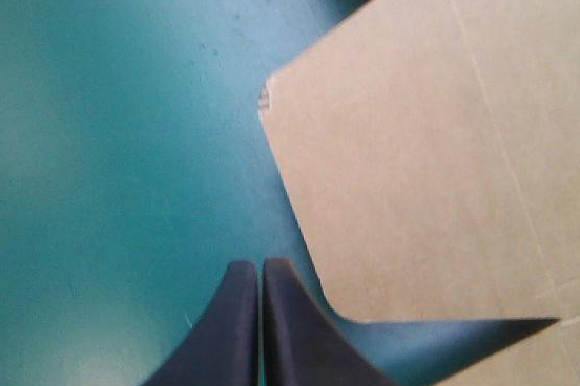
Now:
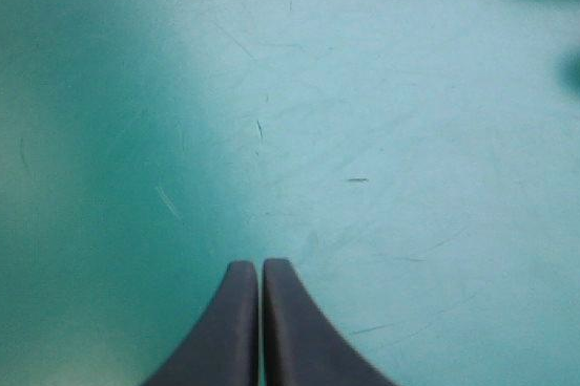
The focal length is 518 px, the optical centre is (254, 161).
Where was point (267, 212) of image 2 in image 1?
hidden
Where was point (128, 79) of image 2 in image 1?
[157, 220]
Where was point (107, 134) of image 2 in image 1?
[142, 271]
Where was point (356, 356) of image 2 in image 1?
on the gripper
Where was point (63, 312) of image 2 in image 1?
out of view
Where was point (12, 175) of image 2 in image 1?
[66, 307]
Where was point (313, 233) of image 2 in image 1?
hidden
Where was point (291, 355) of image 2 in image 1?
on the gripper
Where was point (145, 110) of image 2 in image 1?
[173, 249]
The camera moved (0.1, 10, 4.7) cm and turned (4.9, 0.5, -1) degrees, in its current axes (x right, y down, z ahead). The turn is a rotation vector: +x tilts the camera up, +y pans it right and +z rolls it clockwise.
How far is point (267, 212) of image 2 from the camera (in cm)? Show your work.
Match in image 1: hidden, so can't triangulate
Depth by eye ≈ 23.0 cm
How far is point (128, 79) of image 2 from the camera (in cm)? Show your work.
Match in image 1: (157, 220)
Lens distortion: small
Corrected for the turn = (157, 220) rotated by (-4.9, -0.5, 1) degrees = (150, 264)
Parallax in y = 264 - 79 = 185 px
Pixels from centre = 264 - 161 = 103 px
Depth = (focal length · move down - pixels from centre · move ahead) / parallax = (518 · 10 - 103 · 4.7) / 185 = (5180 - 484.1) / 185 = 4695.9 / 185 = 25.4 cm
